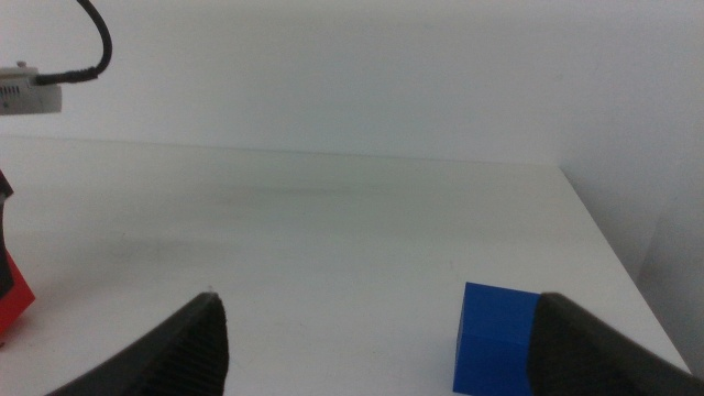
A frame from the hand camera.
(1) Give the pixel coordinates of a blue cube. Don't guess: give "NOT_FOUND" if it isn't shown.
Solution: <497, 334>
